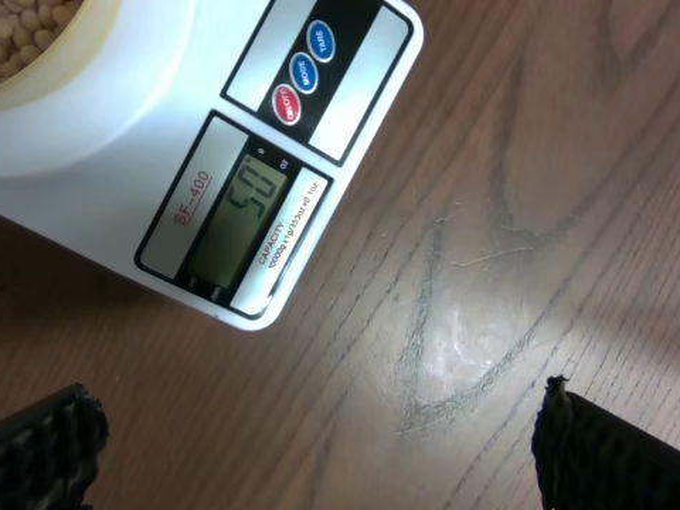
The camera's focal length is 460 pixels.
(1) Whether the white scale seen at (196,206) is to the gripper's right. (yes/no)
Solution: No
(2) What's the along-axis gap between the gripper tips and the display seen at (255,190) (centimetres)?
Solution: 10.7 centimetres
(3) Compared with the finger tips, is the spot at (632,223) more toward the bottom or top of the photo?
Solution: Top
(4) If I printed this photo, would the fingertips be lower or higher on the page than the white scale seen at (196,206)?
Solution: Lower
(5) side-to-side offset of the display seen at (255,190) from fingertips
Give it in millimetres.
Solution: 27 millimetres left
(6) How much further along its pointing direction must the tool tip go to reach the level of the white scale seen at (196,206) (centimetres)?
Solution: 9.9 centimetres
